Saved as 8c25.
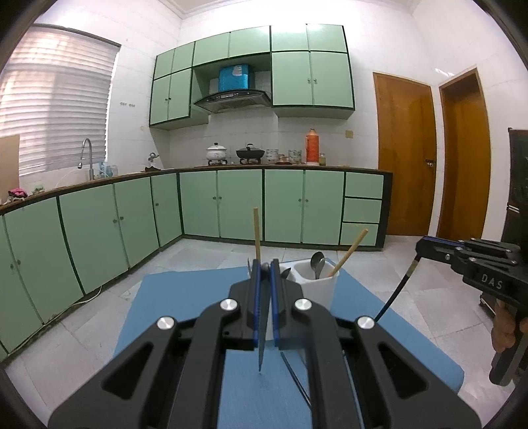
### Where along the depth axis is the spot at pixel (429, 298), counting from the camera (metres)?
0.99 m

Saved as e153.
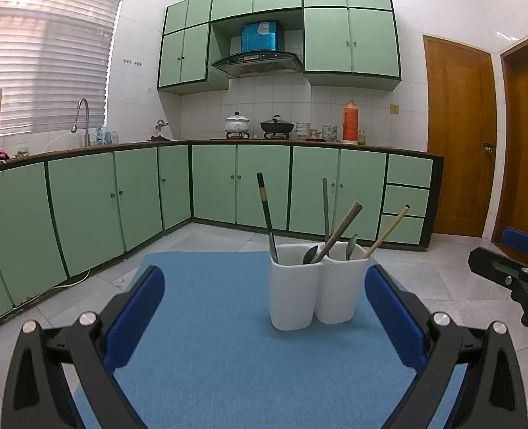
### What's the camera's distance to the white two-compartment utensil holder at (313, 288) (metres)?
0.34 m

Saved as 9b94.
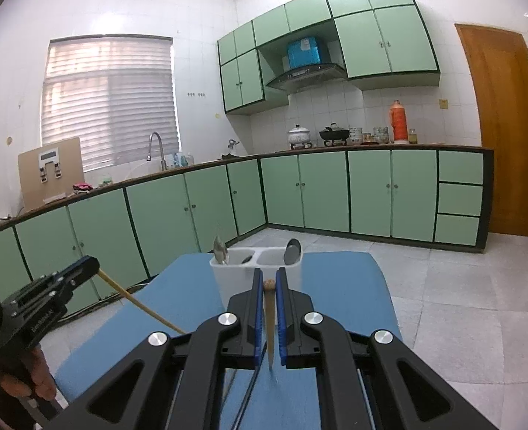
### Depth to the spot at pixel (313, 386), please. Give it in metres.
0.23 m

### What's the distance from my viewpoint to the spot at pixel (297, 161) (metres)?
2.02 m

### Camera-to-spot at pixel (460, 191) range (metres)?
1.15 m

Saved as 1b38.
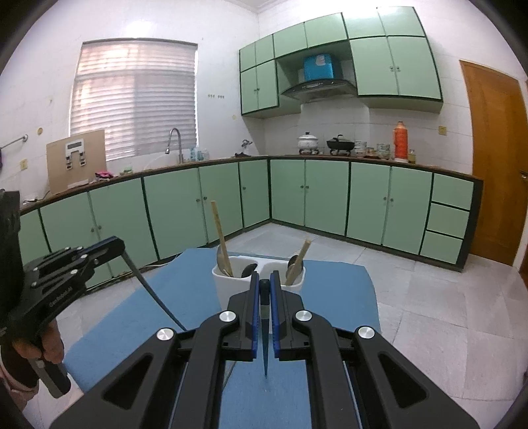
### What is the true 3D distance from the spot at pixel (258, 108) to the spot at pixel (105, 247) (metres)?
2.52 m

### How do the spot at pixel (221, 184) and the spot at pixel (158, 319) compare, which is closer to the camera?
The spot at pixel (158, 319)

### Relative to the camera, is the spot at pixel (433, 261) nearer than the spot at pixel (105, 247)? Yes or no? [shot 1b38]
No

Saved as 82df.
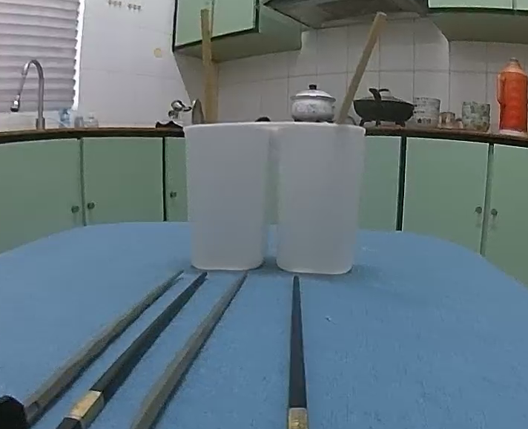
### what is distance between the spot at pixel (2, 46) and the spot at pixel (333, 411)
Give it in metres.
2.33 m

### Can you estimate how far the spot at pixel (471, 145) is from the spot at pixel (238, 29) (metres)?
1.44 m

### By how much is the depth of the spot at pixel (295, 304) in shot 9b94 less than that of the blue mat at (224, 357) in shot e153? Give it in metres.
0.21 m

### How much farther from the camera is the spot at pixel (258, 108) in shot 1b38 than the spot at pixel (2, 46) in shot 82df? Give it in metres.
0.35 m

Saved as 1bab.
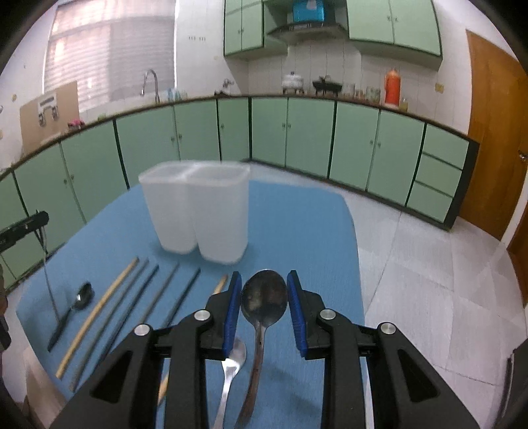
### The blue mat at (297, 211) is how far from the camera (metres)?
0.40 m

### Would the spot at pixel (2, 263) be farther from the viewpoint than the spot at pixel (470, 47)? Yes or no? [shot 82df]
No

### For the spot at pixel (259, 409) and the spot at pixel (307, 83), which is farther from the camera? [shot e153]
The spot at pixel (307, 83)

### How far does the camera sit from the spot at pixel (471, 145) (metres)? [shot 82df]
1.69 m

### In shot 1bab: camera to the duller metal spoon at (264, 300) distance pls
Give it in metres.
0.11 m

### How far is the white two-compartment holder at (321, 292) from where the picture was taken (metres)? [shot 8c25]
0.32 m

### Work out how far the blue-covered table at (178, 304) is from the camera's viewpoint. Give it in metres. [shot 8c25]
0.41 m

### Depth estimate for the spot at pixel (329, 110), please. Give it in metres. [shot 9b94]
2.19 m

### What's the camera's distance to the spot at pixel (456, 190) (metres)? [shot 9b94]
1.17 m

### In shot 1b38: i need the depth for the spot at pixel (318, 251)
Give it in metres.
1.70 m

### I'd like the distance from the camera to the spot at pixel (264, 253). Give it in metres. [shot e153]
0.62 m

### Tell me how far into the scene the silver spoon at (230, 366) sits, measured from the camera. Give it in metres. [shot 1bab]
0.16 m

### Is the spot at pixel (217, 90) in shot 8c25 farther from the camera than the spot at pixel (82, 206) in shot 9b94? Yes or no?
Yes

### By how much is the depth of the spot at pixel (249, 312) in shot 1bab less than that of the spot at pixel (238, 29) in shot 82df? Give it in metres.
2.34 m

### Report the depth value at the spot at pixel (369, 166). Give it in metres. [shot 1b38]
1.48 m

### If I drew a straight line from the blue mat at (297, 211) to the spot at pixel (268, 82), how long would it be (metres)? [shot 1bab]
2.53 m

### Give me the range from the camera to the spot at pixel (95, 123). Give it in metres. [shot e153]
1.59 m

